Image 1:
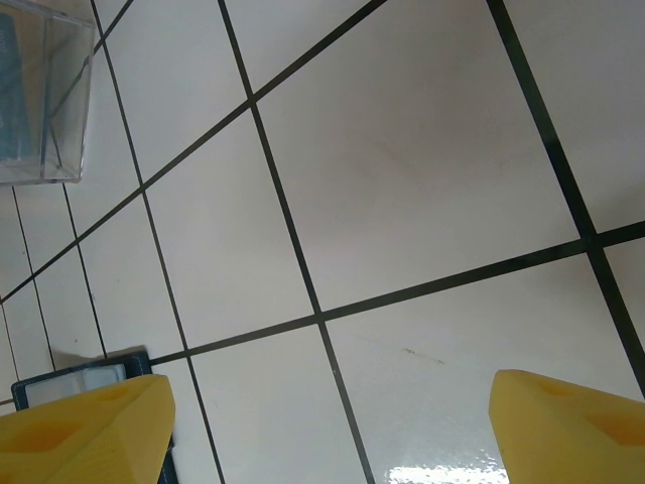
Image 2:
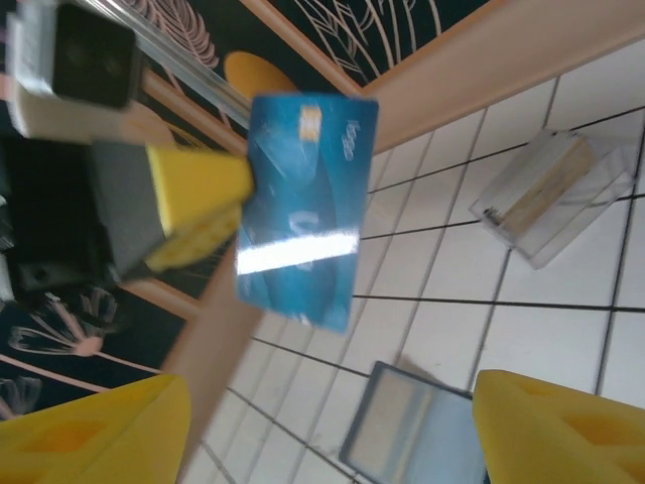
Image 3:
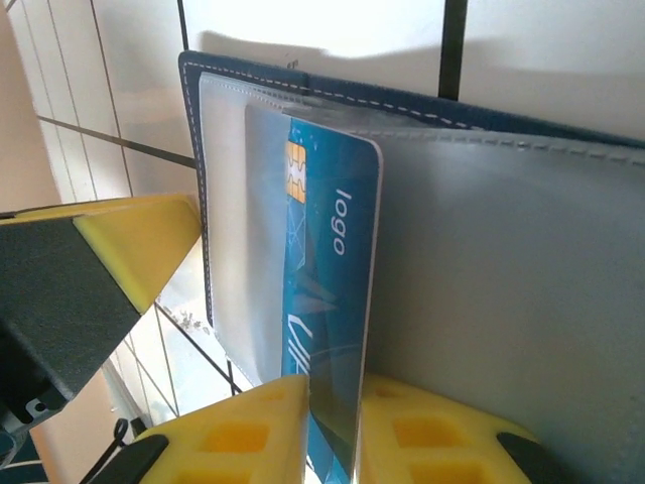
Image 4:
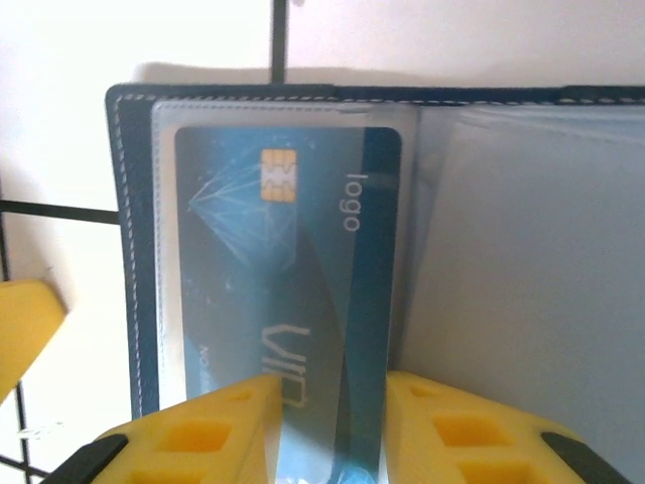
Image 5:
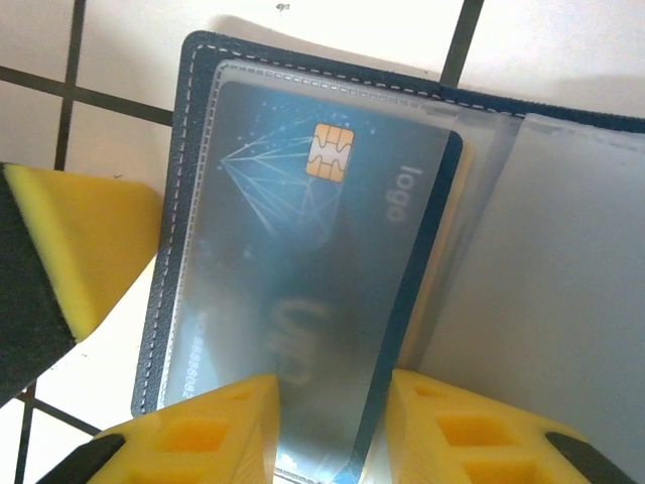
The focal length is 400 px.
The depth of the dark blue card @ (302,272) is 90 mm.
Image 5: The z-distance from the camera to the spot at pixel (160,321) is 102 mm.
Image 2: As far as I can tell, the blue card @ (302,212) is 152 mm from the camera.
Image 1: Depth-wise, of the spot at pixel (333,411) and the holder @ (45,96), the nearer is the spot at pixel (333,411).
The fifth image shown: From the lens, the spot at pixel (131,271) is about 91 mm away.
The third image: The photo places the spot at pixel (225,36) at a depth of 111 mm.
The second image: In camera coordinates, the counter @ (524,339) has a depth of 331 mm.
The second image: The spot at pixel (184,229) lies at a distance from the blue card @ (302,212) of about 47 mm.
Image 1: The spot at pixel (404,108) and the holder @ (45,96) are 241 mm apart.
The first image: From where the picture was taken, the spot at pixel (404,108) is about 137 mm away.
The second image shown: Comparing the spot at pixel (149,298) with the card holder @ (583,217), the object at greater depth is the spot at pixel (149,298).
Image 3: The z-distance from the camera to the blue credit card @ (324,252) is 73 mm.
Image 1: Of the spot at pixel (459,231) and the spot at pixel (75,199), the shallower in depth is the spot at pixel (459,231).
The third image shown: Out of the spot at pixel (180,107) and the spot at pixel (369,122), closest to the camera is the spot at pixel (369,122).
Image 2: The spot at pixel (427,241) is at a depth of 505 mm.
